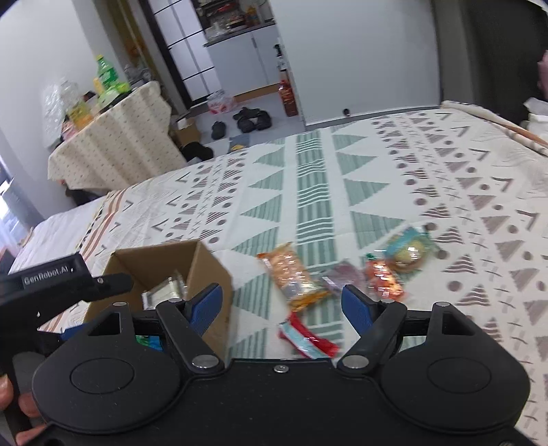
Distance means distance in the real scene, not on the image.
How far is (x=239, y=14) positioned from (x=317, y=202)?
283.5 centimetres

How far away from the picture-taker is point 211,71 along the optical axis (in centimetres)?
262.6

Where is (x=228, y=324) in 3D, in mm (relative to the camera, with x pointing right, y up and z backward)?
(-62, -117, -283)

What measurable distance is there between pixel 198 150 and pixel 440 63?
163.6 cm

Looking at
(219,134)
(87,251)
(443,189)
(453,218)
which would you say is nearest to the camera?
(453,218)

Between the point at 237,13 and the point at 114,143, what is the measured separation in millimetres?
2430

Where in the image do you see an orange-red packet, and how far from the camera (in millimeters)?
[384, 278], 249 millimeters

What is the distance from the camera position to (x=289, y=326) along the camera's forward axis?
246 mm

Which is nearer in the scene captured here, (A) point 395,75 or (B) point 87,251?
(B) point 87,251

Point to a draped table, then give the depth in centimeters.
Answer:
(116, 144), 72.7 centimeters

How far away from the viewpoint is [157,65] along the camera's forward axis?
2.481 metres

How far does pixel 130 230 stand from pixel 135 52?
10.162 ft

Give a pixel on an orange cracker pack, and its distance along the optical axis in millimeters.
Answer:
(291, 274), 285 millimeters

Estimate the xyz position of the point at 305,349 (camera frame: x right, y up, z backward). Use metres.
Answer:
(0.023, -0.119, -0.224)

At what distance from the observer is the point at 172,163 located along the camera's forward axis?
2.972 ft

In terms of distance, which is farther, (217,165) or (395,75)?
(395,75)

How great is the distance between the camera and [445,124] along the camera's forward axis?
0.427 metres

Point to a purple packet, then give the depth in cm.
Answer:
(343, 274), 26.2 cm

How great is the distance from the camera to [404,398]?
0.131ft

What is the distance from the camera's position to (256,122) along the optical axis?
70.40 inches

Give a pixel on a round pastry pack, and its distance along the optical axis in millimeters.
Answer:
[411,250], 263 millimeters

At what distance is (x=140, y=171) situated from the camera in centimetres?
83.9

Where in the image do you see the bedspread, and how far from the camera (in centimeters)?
[343, 178], 41.3 centimeters
